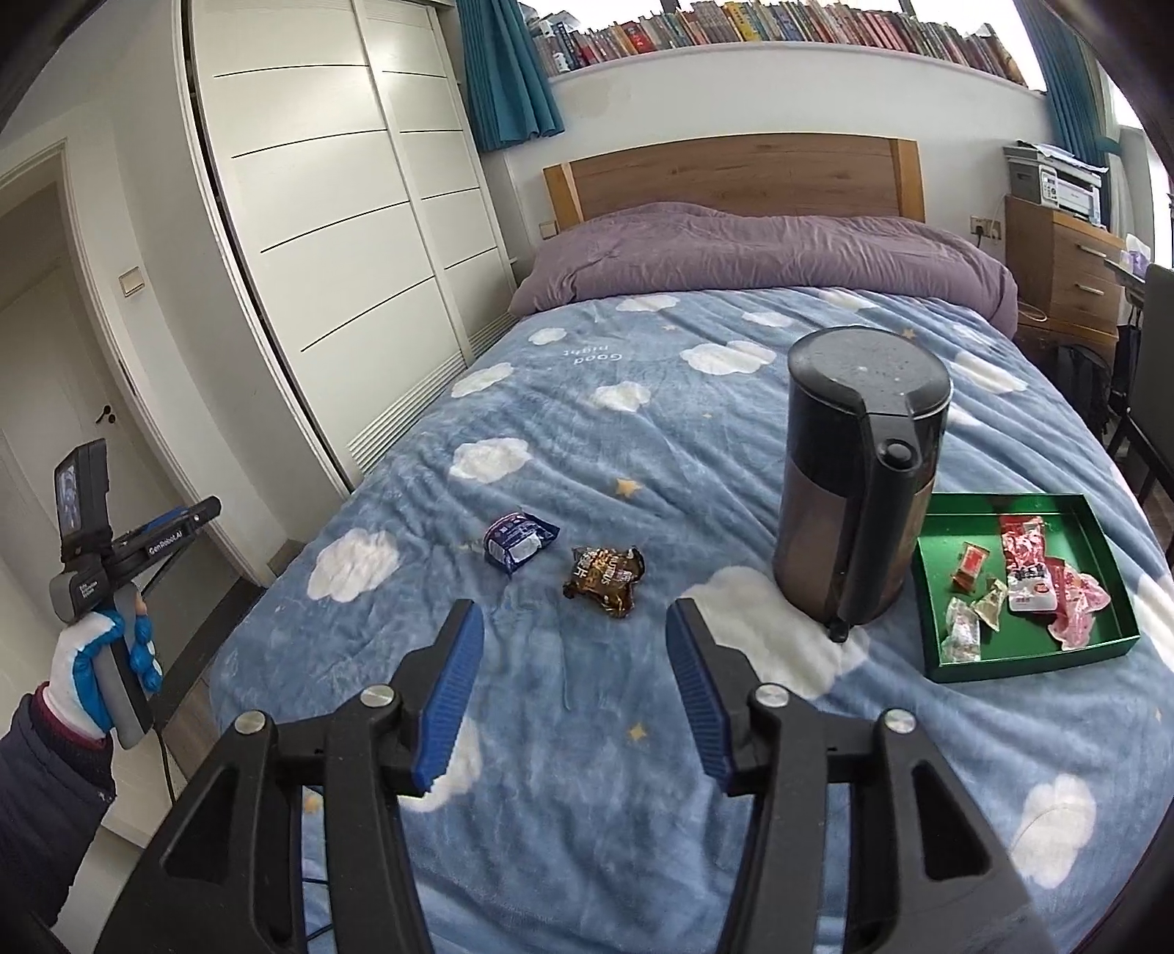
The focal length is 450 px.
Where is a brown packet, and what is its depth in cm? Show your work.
Pixel: (605, 574)
Edges: (574, 565), (633, 585)
Apparent size = sqrt((633 - 574)^2 + (585 - 565)^2) = 62 px
True size: about 6.2 cm
Distance from the camera = focal length * true size / apparent size = 450 * 6.2 / 62 = 45.0 cm
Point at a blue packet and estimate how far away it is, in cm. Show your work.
Pixel: (519, 534)
Edges: (487, 561), (539, 518)
Apparent size = sqrt((539 - 487)^2 + (561 - 518)^2) = 67 px
True size: about 8.1 cm
Distance from the camera = focal length * true size / apparent size = 450 * 8.1 / 67 = 54.4 cm
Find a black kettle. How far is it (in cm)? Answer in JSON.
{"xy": [870, 395], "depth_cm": 23.4}
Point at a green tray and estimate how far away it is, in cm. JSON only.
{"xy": [943, 551], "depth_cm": 36.4}
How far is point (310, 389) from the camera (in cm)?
101.9
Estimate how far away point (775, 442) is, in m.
0.572
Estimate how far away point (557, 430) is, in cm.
74.0
